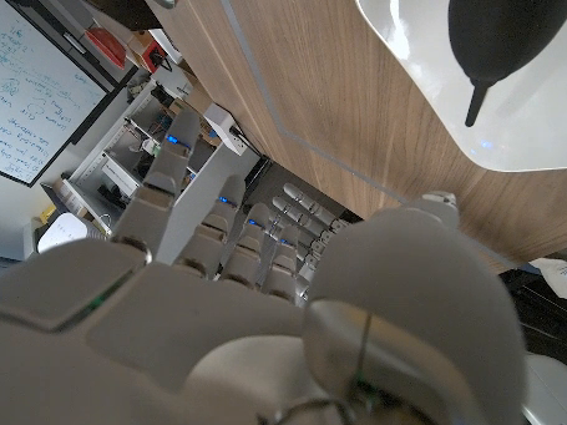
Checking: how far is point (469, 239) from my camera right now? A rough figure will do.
It's roughly 429 millimeters from the lens.
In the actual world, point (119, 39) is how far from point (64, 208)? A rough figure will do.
About 1436 millimeters apart.
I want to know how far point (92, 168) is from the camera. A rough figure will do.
Its depth is about 2041 millimeters.
